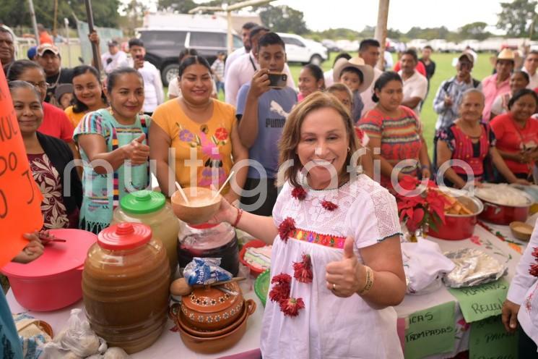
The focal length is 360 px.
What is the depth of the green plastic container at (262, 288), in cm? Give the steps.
Edge pixels: (269, 269), (261, 304)
Actual size ≈ 17.7 cm
Size in pixels = sqrt((269 - 261)^2 + (304 - 269)^2) = 36 px
Distance = focal length * actual size / size in pixels = 360 * 17.7 / 36 = 177.0 cm
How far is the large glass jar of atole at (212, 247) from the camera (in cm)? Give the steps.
Edge pixels: (177, 249), (238, 249)
Actual size ≈ 28.4 cm
Size in pixels = 238 - 177 = 61 px
Distance = focal length * actual size / size in pixels = 360 * 28.4 / 61 = 167.6 cm
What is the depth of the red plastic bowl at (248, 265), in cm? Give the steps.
Edge pixels: (255, 239), (255, 278)
Actual size ≈ 21.4 cm
Size in pixels = 278 - 239 = 39 px
Distance = focal length * actual size / size in pixels = 360 * 21.4 / 39 = 197.5 cm
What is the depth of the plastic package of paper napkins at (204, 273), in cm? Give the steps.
Edge pixels: (183, 276), (232, 274)
Actual size ≈ 19.4 cm
Size in pixels = sqrt((232 - 183)^2 + (276 - 274)^2) = 49 px
Distance = focal length * actual size / size in pixels = 360 * 19.4 / 49 = 142.5 cm
